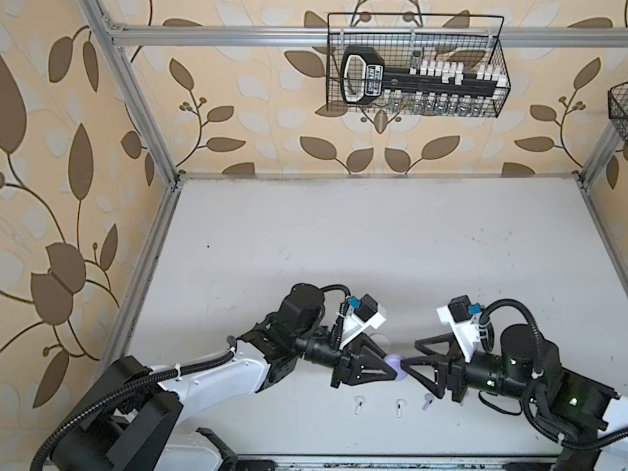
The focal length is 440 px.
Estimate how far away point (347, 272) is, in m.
1.038
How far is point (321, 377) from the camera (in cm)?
70.1
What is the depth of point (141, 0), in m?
0.896
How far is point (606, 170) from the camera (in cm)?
119.6
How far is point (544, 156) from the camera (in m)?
1.202
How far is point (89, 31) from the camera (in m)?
0.909
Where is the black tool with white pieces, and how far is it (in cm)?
(366, 76), 84.7 cm
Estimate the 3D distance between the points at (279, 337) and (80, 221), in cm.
50.3
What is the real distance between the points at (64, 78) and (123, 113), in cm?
23.5
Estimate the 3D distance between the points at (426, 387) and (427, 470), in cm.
21.7
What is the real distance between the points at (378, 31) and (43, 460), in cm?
87.2
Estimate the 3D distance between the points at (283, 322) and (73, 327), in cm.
47.8
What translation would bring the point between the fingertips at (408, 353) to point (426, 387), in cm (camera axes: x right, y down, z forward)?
2.0, 3.4, -5.6
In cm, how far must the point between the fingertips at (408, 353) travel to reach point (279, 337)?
21.5
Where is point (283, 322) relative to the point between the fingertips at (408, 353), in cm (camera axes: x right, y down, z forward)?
-20.0, -6.4, -5.1
